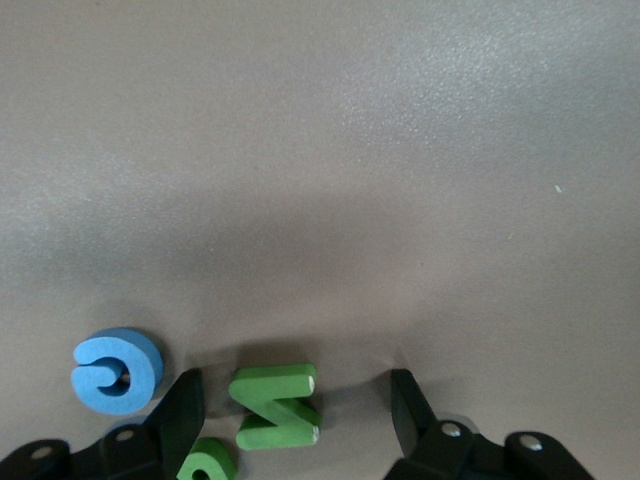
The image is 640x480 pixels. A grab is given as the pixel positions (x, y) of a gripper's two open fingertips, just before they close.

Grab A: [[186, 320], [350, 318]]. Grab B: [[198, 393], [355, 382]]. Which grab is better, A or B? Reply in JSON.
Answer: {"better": "B", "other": "misses"}

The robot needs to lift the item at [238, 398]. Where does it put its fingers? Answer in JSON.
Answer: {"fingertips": [[209, 392], [345, 408]]}

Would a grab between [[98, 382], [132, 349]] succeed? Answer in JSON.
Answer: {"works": false, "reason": "too_narrow"}

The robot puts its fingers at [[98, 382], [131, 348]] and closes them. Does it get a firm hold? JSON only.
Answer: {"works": false, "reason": "too_narrow"}

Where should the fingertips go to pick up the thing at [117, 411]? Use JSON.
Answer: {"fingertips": [[63, 317], [172, 416]]}

